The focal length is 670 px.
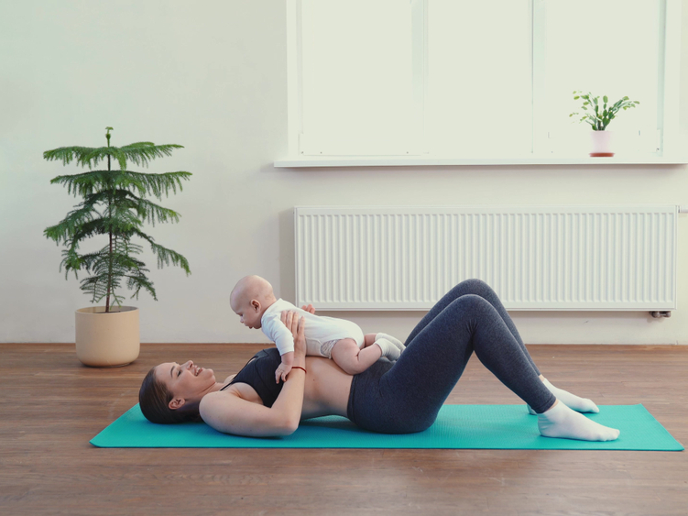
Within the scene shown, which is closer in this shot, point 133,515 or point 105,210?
point 133,515

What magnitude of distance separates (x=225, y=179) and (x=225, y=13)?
85 centimetres

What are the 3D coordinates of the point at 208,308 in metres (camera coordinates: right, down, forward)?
(-0.72, 0.27, 3.60)

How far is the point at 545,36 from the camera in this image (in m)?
3.52

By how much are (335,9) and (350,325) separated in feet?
7.45

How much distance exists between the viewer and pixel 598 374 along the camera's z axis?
2.75m

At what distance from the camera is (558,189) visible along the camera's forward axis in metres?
3.40

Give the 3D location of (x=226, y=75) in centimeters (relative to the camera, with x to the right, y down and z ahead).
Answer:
(-61, -95, 352)

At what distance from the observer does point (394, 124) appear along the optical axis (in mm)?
3635

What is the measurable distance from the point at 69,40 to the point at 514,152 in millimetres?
2433

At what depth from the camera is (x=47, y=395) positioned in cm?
256

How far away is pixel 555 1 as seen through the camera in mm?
3519

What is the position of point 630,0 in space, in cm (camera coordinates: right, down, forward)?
(153, -137, 347)

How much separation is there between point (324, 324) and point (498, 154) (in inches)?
81.3

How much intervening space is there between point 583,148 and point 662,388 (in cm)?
154

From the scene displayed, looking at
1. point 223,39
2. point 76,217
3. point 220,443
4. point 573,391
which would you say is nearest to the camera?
point 220,443

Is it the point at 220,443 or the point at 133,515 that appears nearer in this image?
the point at 133,515

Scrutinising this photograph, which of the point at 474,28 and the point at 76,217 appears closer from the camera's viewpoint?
the point at 76,217

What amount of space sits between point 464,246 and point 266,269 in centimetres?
106

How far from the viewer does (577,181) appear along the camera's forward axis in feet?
11.1

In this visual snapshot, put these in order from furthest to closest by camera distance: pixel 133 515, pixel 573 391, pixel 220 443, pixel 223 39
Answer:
pixel 223 39 > pixel 573 391 > pixel 220 443 > pixel 133 515

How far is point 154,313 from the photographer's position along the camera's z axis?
11.9 ft

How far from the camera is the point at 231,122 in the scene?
11.6ft
